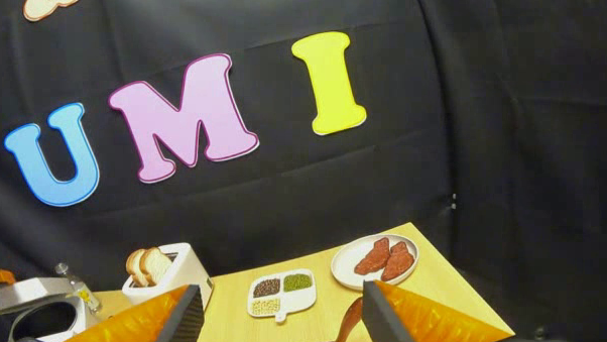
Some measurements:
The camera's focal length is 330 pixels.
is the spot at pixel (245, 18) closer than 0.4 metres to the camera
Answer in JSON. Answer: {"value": false}
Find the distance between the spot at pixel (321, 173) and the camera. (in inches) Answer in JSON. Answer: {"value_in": 36.4}
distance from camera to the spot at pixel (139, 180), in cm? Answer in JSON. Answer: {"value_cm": 83.6}
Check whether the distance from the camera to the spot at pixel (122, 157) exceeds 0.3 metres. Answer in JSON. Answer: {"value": true}
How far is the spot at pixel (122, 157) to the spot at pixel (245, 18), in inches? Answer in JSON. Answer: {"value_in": 22.0}
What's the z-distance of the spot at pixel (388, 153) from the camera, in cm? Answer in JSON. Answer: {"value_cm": 95.2}
